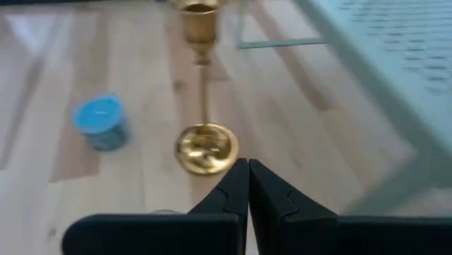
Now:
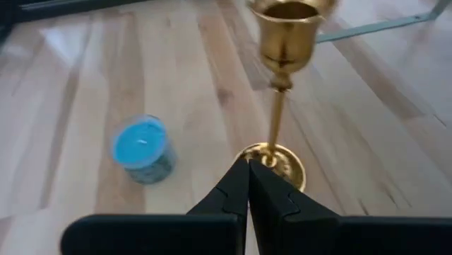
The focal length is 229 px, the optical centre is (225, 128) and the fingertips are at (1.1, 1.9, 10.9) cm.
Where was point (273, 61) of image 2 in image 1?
[194, 43]
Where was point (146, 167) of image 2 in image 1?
[102, 133]
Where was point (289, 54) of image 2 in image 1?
[201, 36]
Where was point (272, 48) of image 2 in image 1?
[192, 34]
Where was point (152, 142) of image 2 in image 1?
[110, 113]
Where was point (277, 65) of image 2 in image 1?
[197, 46]
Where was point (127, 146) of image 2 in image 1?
[87, 116]
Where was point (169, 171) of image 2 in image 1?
[123, 142]
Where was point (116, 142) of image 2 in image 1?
[77, 112]
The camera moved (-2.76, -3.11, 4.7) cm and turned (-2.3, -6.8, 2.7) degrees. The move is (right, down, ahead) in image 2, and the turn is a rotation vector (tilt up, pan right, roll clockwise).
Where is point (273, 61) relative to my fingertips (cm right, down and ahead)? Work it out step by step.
Match in image 1: (194, 43)
Lens distortion: small
With the camera's turn undone = (194, 43) rotated by (2.3, 6.8, -2.7) degrees = (217, 34)
Disparity in x = 217 - 273 = -56 px
Pixels from centre = 217 - 225 = -8 px
Depth = (focal length * move right - pixels from centre * move ahead) / disparity = (229 * (-2.76) - (-8) * 4.7) / (-56) = (-632.04 - (-37.6)) / (-56) = -594.44 / (-56) = 10.6 cm
Right of the camera = (x - centre x) * depth / focal length = (273 - 225) * 10.6 / 229 = 2.2 cm
Down from the camera = (y - centre y) * depth / focal length = (61 - 128) * 10.6 / 229 = -3.1 cm
Offset = (right, down, depth) - fingertips = (2.2, -3.1, 10.6) - (1.1, 1.9, 10.9) = (1.1, -5.0, -0.3) cm
Between the fingers? no
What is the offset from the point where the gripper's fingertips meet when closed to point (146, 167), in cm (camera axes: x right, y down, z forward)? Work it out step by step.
Match in image 1: (102, 133)
Lens distortion: small
With the camera's turn undone = (102, 133) rotated by (2.3, 6.8, -2.7) degrees = (135, 129)
Disparity in y = 129 - 167 = -38 px
Pixels from centre = 129 - 128 = 1 px
Depth = (focal length * move down - pixels from centre * move ahead) / disparity = (229 * (-3.11) - 1 * 4.7) / (-38) = (-712.19 - 4.7) / (-38) = -716.89 / (-38) = 18.9 cm
Right of the camera = (x - centre x) * depth / focal length = (146 - 225) * 18.9 / 229 = -6.5 cm
Down from the camera = (y - centre y) * depth / focal length = (167 - 128) * 18.9 / 229 = 3.2 cm
Offset = (right, down, depth) - fingertips = (-6.5, 3.2, 18.9) - (1.1, 1.9, 10.9) = (-7.6, 1.3, 8.0) cm
Between the fingers? no
